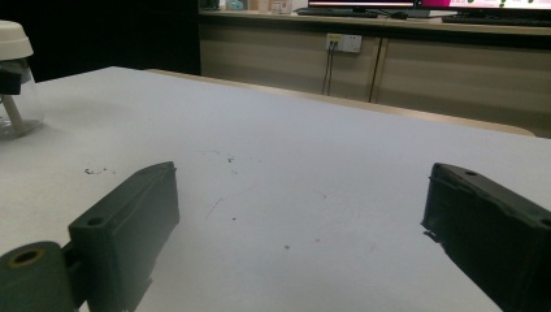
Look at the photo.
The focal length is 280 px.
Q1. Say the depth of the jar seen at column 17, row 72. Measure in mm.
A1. 291 millimeters, roughly.

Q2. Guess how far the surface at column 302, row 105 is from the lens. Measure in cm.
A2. The surface at column 302, row 105 sits about 43.2 centimeters away.

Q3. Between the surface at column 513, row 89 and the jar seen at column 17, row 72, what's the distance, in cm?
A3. Best guess: 168.4 centimeters.

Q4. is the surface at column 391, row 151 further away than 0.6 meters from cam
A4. No

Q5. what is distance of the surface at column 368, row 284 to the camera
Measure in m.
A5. The depth is 0.164 meters.

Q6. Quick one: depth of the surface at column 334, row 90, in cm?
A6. Depth: 153.4 centimeters.

